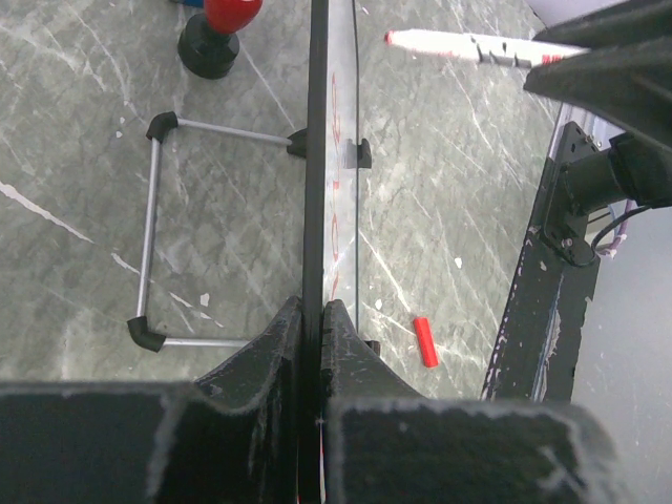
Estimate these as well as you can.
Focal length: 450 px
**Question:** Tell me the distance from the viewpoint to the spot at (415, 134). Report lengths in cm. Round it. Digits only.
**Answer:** 44

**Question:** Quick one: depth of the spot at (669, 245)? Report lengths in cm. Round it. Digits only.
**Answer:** 68

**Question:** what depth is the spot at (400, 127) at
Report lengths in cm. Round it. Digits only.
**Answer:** 43

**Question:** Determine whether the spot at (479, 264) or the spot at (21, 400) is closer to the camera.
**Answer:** spot at (21, 400)

